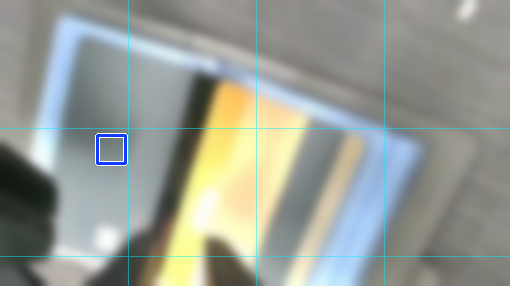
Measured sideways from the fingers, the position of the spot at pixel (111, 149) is 2.5cm left.
